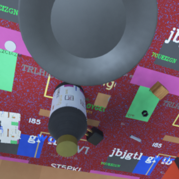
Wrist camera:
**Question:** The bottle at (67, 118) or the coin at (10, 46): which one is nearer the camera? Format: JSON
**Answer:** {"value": "bottle"}

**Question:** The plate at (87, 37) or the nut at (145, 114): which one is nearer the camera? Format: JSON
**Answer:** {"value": "plate"}

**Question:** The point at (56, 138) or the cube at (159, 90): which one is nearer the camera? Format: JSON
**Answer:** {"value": "point at (56, 138)"}

